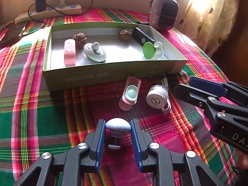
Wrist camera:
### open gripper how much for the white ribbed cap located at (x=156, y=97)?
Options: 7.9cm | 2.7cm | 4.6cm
2.7cm

